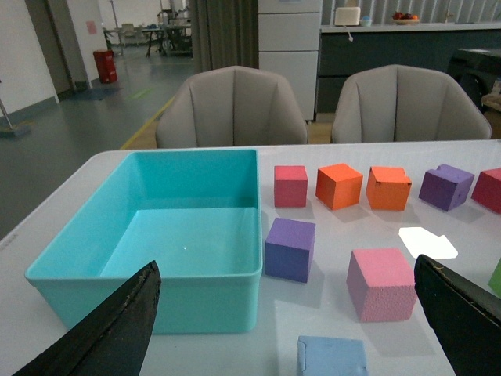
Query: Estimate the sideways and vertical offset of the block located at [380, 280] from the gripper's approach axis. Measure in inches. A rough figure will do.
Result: Right by 5 inches, down by 7 inches
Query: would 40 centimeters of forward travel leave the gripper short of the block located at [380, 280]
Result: No
